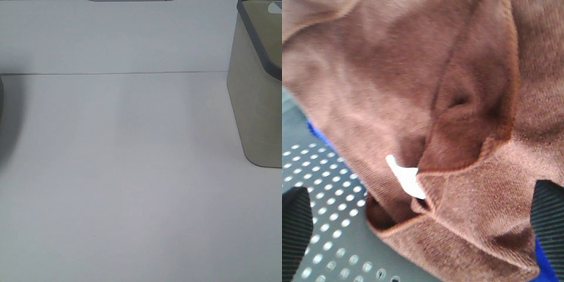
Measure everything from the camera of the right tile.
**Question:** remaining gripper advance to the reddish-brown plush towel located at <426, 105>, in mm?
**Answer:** Roughly 58 mm

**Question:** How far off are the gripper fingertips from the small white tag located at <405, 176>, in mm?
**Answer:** Roughly 47 mm

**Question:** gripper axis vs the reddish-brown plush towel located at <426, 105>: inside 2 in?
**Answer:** Yes

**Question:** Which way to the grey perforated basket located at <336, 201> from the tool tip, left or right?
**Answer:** Left

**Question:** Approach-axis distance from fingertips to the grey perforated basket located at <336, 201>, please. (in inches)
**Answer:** Roughly 3.6 in

